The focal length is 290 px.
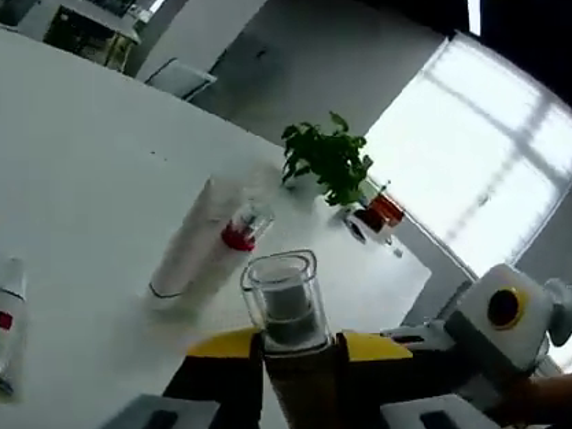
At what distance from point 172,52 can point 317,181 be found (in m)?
2.323

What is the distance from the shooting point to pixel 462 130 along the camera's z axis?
2110 millimetres

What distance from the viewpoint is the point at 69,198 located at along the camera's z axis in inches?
12.94

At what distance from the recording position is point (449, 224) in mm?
2167

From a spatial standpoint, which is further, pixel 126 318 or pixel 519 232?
pixel 519 232

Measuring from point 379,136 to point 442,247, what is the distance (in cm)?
115.5

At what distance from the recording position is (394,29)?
7.947 ft

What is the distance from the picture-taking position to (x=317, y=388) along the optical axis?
104 mm

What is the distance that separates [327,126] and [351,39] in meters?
1.067

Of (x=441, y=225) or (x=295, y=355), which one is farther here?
(x=441, y=225)

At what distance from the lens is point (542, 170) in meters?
1.704

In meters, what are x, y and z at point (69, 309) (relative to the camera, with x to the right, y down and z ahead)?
(-0.222, 0.099, 0.223)

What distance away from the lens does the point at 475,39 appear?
200.1cm

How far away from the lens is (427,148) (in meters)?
2.285

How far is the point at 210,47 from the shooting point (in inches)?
102.15

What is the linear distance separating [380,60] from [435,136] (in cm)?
95.6

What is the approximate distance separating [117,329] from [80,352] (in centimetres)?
5.6

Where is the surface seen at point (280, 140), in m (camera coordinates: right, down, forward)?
(-0.061, -0.770, 2.958)

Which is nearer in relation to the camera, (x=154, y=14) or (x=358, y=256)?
(x=358, y=256)

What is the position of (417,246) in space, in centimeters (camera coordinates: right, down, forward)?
(110.8, 27.6, 226.5)

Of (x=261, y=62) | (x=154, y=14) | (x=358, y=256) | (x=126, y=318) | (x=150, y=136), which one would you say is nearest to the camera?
(x=126, y=318)

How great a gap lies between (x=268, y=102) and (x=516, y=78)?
2.637m

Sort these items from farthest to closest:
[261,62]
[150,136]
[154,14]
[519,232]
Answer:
[261,62], [154,14], [519,232], [150,136]
